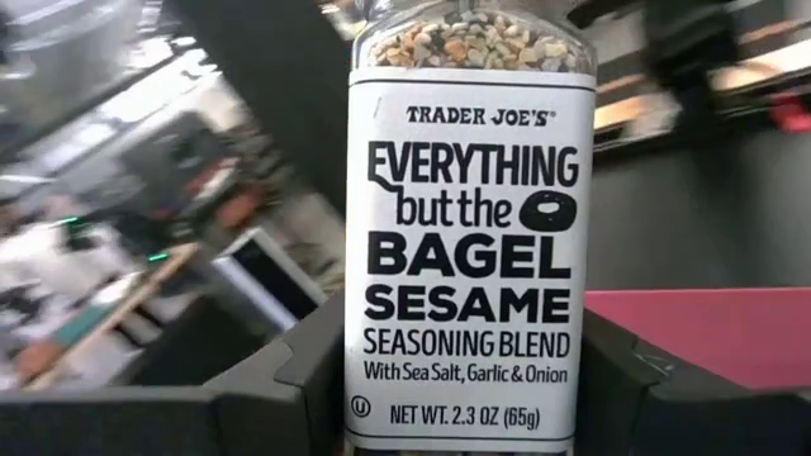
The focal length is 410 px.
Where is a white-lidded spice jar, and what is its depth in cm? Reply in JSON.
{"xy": [466, 228], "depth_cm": 6.6}
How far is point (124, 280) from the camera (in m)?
2.654
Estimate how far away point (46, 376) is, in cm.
225.6
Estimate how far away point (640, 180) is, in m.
0.521
